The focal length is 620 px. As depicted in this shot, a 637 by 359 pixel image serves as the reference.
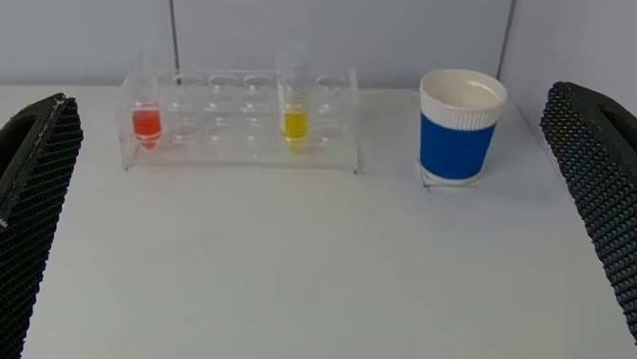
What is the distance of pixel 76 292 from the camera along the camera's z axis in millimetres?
476

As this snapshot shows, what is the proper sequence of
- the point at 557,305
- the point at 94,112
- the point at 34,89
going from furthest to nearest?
the point at 34,89
the point at 94,112
the point at 557,305

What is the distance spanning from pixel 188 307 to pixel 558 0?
45.2cm

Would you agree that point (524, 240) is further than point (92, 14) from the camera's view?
No

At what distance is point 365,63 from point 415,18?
0.261 ft

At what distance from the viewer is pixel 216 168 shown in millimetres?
612

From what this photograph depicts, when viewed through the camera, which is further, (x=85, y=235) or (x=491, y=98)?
(x=491, y=98)

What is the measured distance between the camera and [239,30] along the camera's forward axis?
0.727 metres

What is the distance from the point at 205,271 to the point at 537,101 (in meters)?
0.399

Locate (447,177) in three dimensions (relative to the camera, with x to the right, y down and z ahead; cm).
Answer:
(11.9, -0.3, 59.6)

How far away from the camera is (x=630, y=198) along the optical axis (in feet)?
0.323

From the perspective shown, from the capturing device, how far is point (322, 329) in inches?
18.22

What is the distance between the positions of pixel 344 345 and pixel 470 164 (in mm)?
222

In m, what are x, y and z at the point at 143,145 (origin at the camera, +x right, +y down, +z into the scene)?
(-0.179, -0.035, 0.615)

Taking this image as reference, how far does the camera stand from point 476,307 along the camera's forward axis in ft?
1.599

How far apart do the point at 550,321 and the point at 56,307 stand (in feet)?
1.216

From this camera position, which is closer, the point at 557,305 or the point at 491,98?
the point at 557,305

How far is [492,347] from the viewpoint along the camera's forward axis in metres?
0.457

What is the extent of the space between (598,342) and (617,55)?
0.729 ft

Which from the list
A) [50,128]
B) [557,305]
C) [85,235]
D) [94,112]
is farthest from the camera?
[94,112]

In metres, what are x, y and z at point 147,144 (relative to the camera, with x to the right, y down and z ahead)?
(-0.173, -0.036, 0.612)

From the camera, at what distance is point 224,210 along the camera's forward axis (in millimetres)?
563

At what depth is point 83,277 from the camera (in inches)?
19.26
